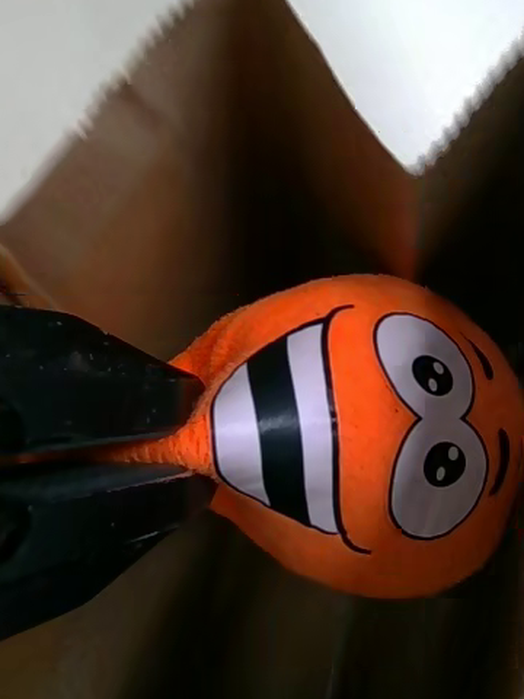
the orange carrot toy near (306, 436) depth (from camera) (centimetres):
8.6
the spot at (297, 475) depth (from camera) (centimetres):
8.7
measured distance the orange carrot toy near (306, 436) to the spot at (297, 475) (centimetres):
0.6
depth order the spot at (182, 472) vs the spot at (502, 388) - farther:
spot at (502, 388)
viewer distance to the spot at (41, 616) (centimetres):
6.2
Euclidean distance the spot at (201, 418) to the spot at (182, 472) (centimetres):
0.9
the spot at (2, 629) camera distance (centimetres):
5.8
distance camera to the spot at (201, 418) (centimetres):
8.5
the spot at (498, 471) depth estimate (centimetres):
10.0
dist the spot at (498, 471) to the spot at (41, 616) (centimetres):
7.7
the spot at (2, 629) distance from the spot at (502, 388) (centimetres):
9.0
